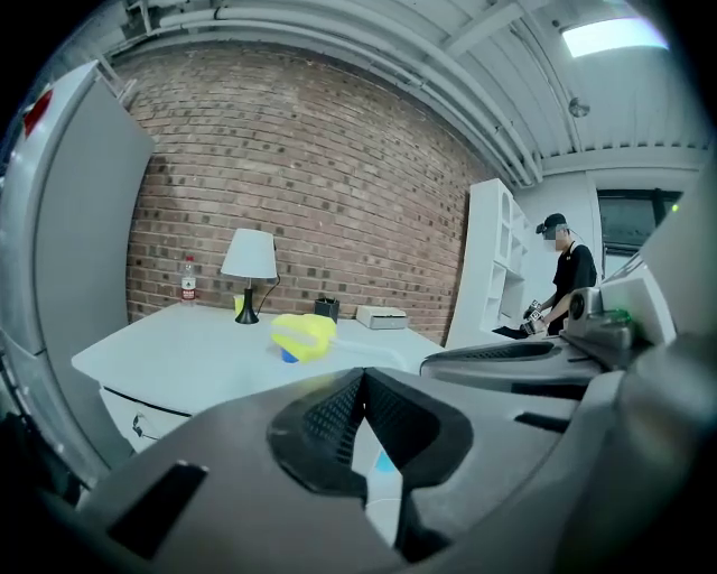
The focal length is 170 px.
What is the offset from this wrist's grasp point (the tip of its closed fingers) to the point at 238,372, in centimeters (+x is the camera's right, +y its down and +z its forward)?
(-29.1, 15.3, 20.9)

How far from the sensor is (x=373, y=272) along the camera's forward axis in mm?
980

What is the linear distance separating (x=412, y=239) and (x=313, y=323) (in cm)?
103.5

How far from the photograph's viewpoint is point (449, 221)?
1196mm

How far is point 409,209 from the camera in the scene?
102.3 cm

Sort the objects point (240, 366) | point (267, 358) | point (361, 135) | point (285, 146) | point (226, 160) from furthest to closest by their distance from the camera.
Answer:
point (361, 135) > point (285, 146) > point (226, 160) > point (267, 358) > point (240, 366)

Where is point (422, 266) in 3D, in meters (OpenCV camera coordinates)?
(0.436, -0.124, 1.131)

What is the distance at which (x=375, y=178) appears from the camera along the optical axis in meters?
0.90

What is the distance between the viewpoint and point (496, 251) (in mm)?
1006

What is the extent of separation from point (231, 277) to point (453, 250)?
147.8cm

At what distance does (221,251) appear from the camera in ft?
2.12

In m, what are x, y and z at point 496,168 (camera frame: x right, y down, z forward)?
(1.660, -1.402, 1.486)

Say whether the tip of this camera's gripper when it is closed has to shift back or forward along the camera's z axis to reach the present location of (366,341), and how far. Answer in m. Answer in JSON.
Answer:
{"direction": "forward", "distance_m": 0.557}

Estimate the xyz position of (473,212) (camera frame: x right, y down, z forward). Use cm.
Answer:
(91.4, -57.9, 116.3)

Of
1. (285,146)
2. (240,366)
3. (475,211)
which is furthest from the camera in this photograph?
(475,211)

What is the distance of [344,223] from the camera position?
86.7cm

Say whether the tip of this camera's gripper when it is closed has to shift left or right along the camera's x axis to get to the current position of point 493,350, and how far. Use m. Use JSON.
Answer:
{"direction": "right", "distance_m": 0.096}

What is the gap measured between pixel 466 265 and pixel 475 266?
79mm

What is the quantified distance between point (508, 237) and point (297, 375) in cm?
161.6

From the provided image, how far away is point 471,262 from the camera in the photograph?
1.16 m

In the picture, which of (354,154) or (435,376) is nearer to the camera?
(435,376)

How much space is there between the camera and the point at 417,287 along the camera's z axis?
3.722 ft

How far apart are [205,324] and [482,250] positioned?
5.356ft

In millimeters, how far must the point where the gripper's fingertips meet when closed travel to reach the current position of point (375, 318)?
707

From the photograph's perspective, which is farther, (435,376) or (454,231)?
(454,231)

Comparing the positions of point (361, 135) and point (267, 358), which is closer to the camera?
point (267, 358)

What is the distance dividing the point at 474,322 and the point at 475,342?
147 mm
